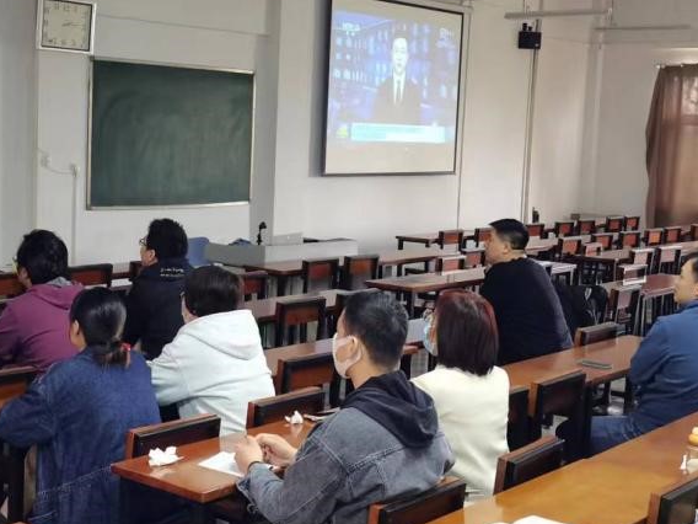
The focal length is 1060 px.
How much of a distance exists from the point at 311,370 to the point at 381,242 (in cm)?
707

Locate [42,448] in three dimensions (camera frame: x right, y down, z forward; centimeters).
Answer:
(-98, 59, 332)

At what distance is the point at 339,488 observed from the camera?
2529mm

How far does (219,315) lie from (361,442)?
1.38 meters

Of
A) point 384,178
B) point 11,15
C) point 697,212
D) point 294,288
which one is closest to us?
point 11,15

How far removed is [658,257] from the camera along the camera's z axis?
1035cm

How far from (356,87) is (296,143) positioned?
1049 mm

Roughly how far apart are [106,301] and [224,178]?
6.76 m

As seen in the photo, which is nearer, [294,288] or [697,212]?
[294,288]

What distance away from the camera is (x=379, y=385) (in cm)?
261

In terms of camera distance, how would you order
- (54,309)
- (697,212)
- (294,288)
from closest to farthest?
(54,309)
(294,288)
(697,212)

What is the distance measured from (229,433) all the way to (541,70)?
1102 centimetres

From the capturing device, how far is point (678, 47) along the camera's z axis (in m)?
13.7

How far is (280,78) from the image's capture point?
10101 mm

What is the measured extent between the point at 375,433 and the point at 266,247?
6.82 m

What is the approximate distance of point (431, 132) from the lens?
12.1m

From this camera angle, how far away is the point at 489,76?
1291 cm

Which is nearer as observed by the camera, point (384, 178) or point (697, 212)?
point (384, 178)

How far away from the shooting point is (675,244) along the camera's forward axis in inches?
469

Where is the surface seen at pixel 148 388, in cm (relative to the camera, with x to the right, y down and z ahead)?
(-65, 40, 337)

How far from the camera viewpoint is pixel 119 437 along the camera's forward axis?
3235 millimetres

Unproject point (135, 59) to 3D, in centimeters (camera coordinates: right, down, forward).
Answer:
(-181, -171, 887)

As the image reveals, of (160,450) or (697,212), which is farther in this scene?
(697,212)
